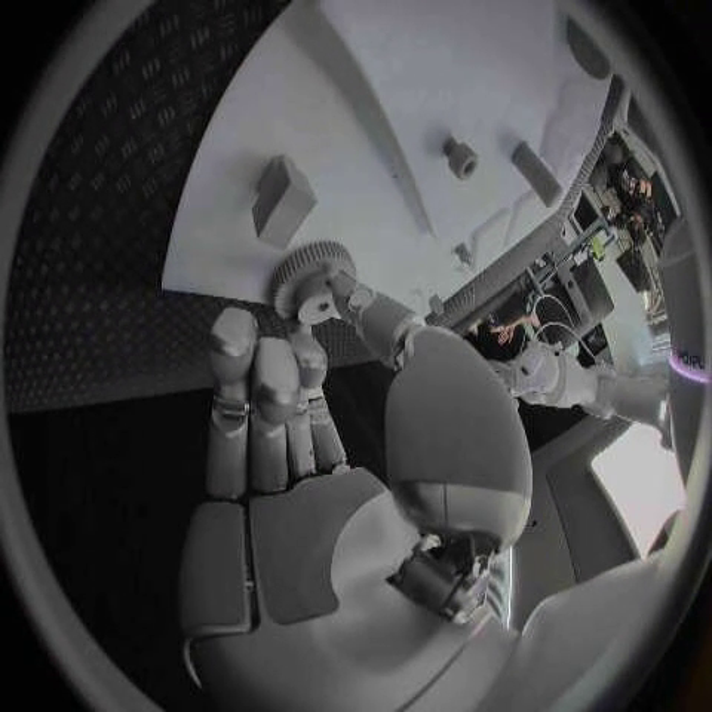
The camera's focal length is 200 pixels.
Prompt: Quick one: the small toothed gear at (303, 278) or the slanted block at (282, 198), which is farther out from the camera?
Response: The small toothed gear.

Prompt: How far back from the lens is the short peg at (463, 159)?
Response: 2.6 in.

Prompt: From the camera's point of view, is the point at (230, 199) more than 2 in away? True or false?
Response: True.

Prompt: Give the depth of the point at (199, 358) relative to the camera.
Response: 5.9 in.

Prompt: Would you say the point at (209, 214) or the point at (183, 307) is farther from the camera?
Response: The point at (183, 307).

Prompt: Let me know the depth of the point at (261, 144).
Response: 2.2 in.

Prompt: The point at (350, 184) is less than 9 in from camera, true? True or false?
Response: True.

Prompt: What is the Euclidean distance between the short peg at (463, 159) and the point at (235, 235)?
Response: 4.4 in.

